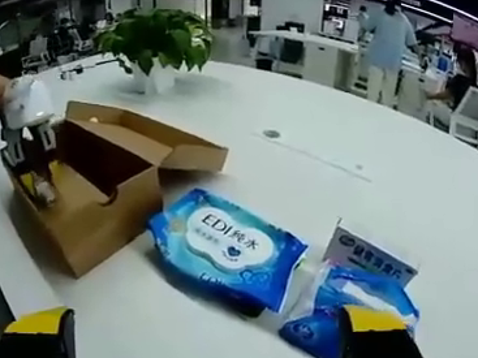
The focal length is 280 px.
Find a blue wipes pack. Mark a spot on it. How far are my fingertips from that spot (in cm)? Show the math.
Where the fingertips would meet: pixel (227, 304), depth: about 12.8 cm
Blue wipes pack: pixel (212, 241), depth: about 31.1 cm
Forward = object depth - fingertip depth = 31.1 - 12.8 = 18.3 cm
Right of the fingertips: about -0.2 cm
Down from the fingertips: about 0.1 cm
Straight-line distance = sqrt(forward^2 + right^2 + down^2) = sqrt(18.3^2 + (-0.2)^2 + 0.1^2) = 18.3 cm
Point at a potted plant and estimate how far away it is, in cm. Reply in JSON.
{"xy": [153, 43], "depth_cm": 71.2}
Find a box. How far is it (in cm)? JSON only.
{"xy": [112, 150], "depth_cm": 40.5}
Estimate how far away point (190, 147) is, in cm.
36.1
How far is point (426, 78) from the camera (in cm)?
191.6
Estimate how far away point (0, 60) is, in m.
1.925
